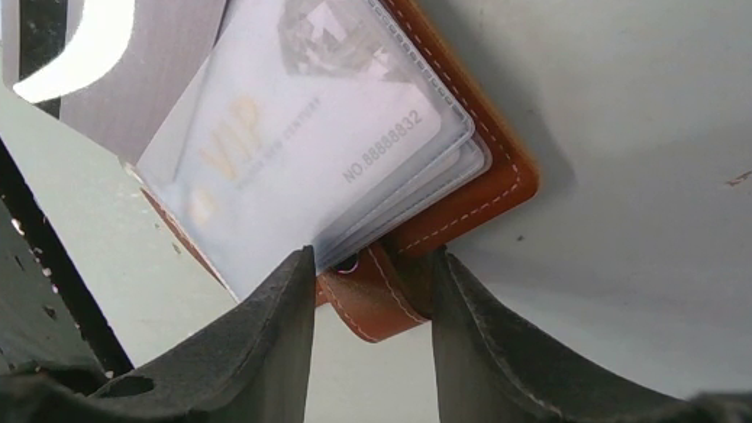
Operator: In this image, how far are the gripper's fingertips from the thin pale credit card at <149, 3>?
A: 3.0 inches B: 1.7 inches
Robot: A
